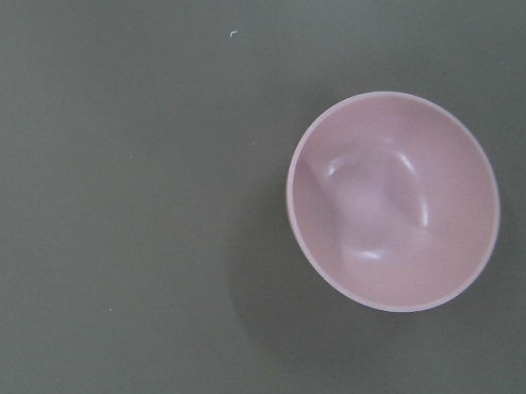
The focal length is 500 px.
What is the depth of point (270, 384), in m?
0.32
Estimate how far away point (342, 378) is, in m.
0.33
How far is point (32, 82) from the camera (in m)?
0.34
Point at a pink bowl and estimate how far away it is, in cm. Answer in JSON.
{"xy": [394, 203], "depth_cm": 35.1}
